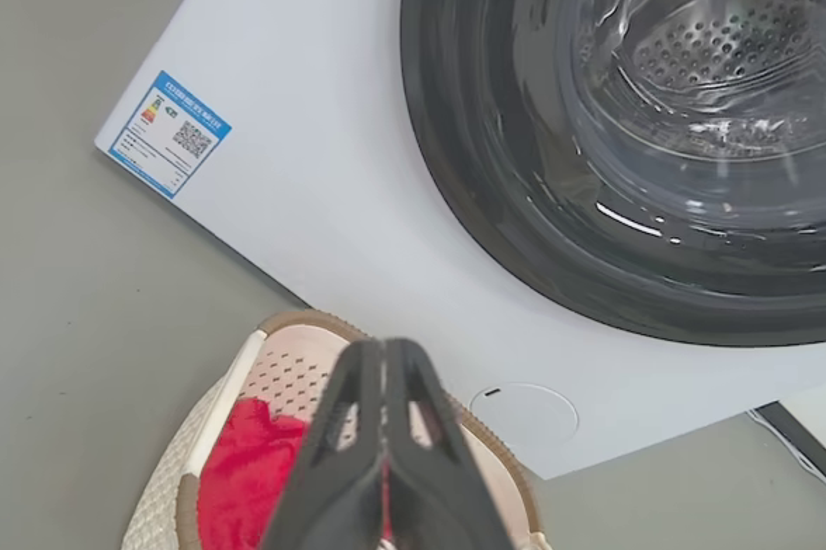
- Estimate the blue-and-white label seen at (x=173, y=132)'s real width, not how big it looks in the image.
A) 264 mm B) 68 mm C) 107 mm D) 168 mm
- B) 68 mm
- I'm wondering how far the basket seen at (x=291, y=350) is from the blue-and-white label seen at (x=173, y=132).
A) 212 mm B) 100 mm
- A) 212 mm
